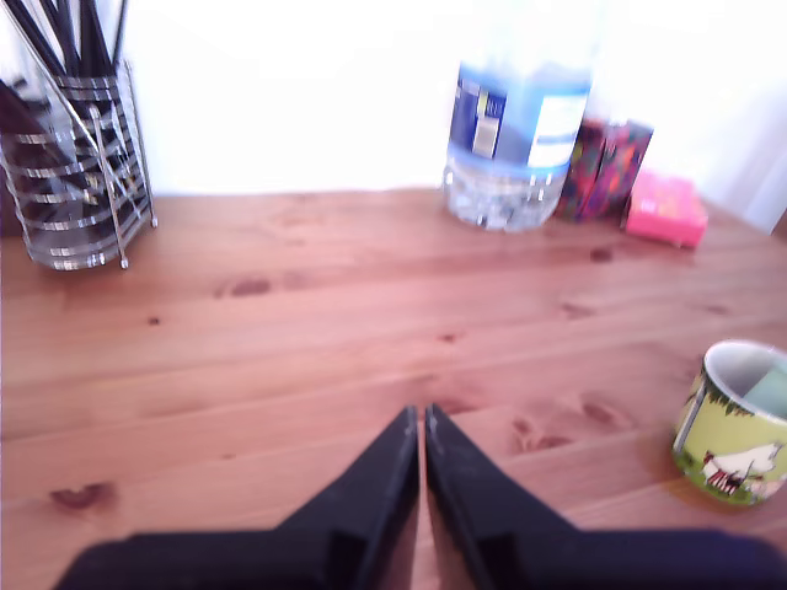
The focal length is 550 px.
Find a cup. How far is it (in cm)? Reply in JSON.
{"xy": [733, 424], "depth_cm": 34.8}
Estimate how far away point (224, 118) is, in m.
0.650
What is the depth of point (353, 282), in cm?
56.0
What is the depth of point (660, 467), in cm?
39.7
